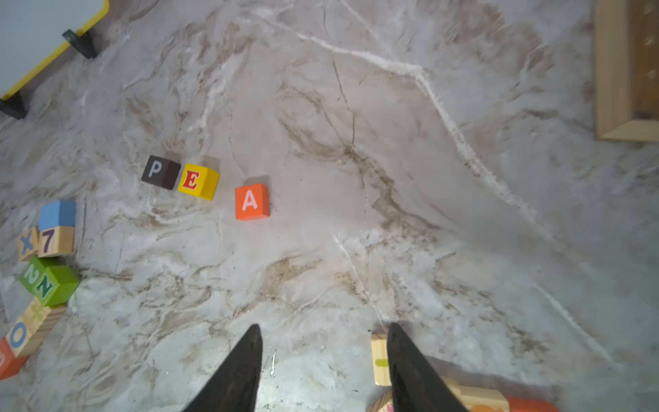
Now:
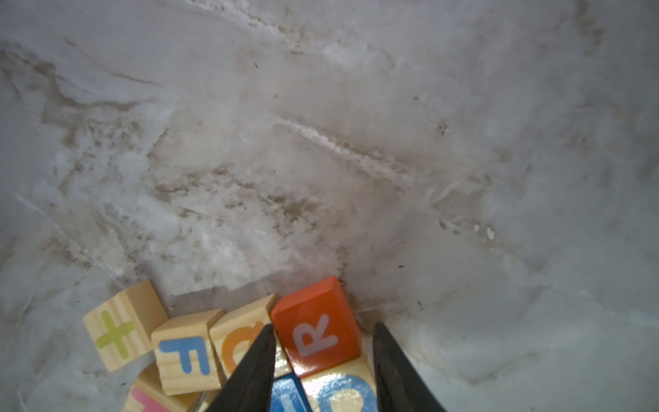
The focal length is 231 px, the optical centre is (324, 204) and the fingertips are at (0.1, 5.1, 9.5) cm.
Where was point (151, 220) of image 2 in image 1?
[422, 298]
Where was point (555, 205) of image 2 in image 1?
out of view
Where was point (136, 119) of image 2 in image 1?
[436, 237]
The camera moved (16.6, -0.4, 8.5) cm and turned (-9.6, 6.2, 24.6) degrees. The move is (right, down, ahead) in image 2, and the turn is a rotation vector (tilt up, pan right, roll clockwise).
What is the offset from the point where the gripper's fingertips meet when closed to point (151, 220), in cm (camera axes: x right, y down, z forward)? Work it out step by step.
Same point in image 1: (422, 298)
Lens distortion: small
With the camera's turn undone = (422, 298) rotated by (9.6, -6.2, -24.6) degrees = (411, 214)
Disparity in x = 411 − 151 = 260 px
Pixels from centre = 411 − 324 = 87 px
Depth = (focal length × move right − pixels from centre × move ahead) / disparity = (231 × 16.6 − 87 × 8.5) / 260 = (3834.6 − 739.5) / 260 = 3095.1 / 260 = 11.9 cm
Right of the camera = (x − centre x) × depth / focal length = (151 − 324) × 11.9 / 231 = -8.9 cm
Down from the camera = (y − centre y) × depth / focal length = (220 − 204) × 11.9 / 231 = 0.8 cm
From the fingertips = (right, down, depth) − fingertips = (-8.9, 0.8, 11.9) − (0.1, 5.1, 9.5) = (-9.0, -4.3, 2.4) cm
If I closed now, would that point be between the fingertips? no
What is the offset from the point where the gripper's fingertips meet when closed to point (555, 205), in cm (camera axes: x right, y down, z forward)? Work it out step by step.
Same point in image 1: out of view, so can't triangulate
Depth ≈ 9.5 cm
Right of the camera = (x − centre x) × depth / focal length = (555 − 324) × 9.5 / 231 = 9.5 cm
Down from the camera = (y − centre y) × depth / focal length = (205 − 204) × 9.5 / 231 = 0.0 cm
From the fingertips = (right, down, depth) − fingertips = (9.5, 0.0, 9.5) − (0.1, 5.1, 9.5) = (9.4, -5.1, 0.0) cm
If I closed now, would that point be between the fingertips? no
